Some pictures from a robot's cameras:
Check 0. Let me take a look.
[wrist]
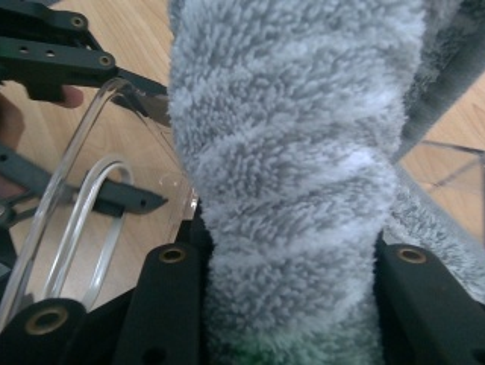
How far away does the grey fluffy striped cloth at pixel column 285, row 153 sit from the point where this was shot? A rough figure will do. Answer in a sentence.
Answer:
I'd say 62 mm.
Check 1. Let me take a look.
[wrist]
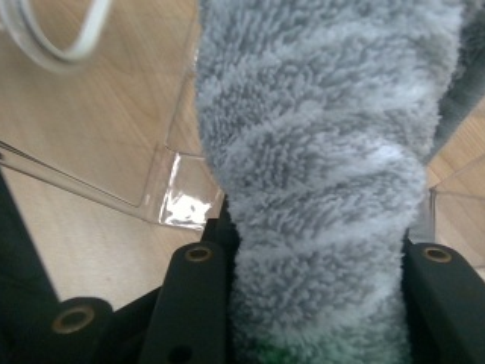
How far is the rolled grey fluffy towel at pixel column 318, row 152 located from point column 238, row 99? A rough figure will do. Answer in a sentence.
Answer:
I'd say 19 mm.
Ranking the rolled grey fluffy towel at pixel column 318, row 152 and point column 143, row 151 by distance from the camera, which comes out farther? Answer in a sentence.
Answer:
Point column 143, row 151 is the more distant one.
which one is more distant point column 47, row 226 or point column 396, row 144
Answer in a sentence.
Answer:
I'd go with point column 47, row 226.
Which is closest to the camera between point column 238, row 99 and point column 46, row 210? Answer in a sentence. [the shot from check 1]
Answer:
Point column 238, row 99 is nearer the lens.
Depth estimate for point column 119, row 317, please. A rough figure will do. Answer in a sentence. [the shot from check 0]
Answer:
Point column 119, row 317 sits about 67 mm away.
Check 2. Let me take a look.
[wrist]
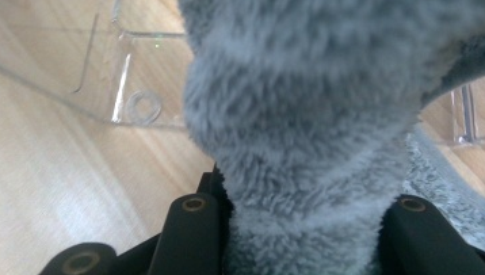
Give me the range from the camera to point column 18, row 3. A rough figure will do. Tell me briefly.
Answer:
Approximately 155 mm.
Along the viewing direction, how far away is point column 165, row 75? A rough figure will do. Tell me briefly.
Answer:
Roughly 140 mm.
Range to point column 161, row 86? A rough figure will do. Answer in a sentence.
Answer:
The camera is 139 mm from point column 161, row 86.
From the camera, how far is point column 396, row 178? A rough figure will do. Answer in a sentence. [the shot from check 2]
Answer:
It's about 66 mm away.
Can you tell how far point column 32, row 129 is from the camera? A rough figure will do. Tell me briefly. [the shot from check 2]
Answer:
Roughly 139 mm.
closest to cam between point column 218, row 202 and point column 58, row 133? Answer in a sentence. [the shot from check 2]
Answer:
Pretty sure it's point column 218, row 202.
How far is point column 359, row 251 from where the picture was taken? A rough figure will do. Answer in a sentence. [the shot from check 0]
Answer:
I'd say 65 mm.
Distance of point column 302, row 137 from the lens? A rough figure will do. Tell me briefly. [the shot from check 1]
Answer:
Somewhere near 62 mm.
